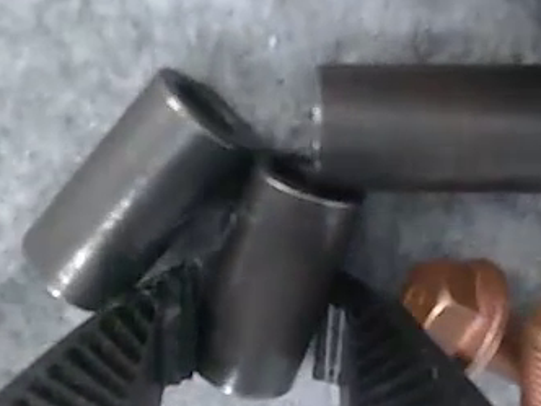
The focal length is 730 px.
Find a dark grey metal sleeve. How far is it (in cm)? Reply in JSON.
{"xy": [431, 127], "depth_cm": 9.7}
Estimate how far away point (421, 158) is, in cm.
9.9
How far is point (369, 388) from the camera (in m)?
0.10
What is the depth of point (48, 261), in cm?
10.7
